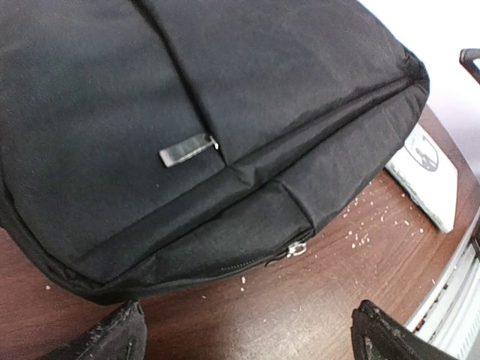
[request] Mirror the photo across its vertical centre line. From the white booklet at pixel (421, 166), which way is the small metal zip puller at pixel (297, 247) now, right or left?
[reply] Right.
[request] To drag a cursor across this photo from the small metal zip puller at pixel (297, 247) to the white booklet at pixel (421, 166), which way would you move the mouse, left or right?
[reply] Right.
